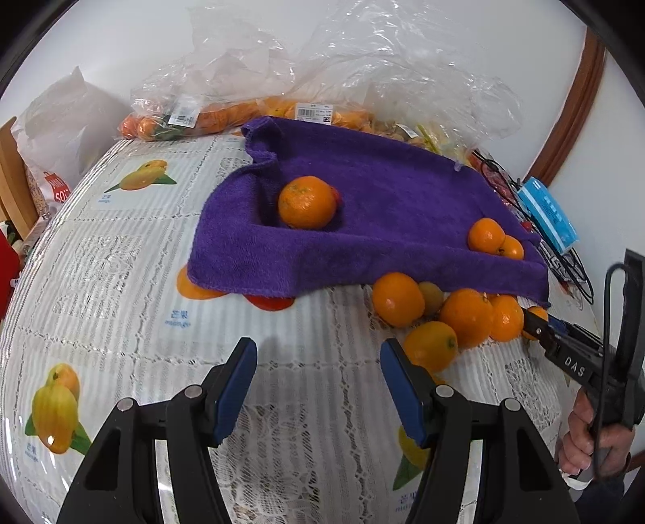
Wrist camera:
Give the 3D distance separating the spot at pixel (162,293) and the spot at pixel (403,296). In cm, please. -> Estimated: 15.3cm.
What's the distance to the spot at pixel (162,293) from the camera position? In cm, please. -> Maybe 13.8cm.
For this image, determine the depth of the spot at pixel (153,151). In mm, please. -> The spot at pixel (153,151) sits about 232mm away.
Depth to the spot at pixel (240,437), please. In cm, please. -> Approximately 10.2cm.
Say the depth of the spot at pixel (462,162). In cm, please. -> The camera is 28.6cm from the spot at pixel (462,162).
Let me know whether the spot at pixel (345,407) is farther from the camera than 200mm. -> No.
